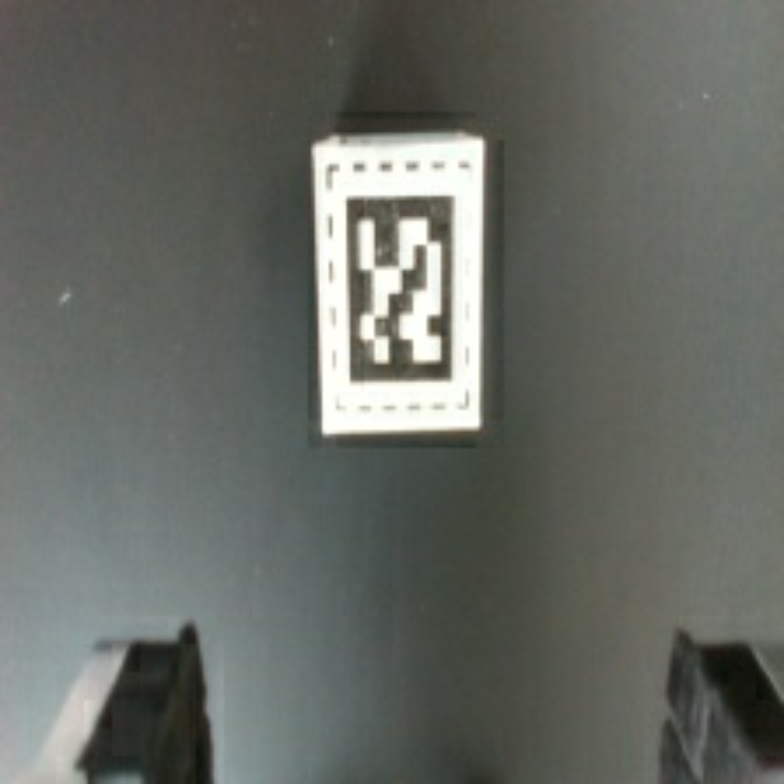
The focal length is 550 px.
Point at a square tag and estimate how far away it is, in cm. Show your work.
Pixel: (397, 215)
Edge pixels: (316, 283), (481, 283)
Apparent span = 481 - 316 = 165 px
Actual span ≈ 3.1 cm
Depth = focal length · actual span / apparent span = 550 · 3.1 / 165 = 10.3 cm
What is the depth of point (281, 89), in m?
0.126
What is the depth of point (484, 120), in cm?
12.7
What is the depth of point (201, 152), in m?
0.128
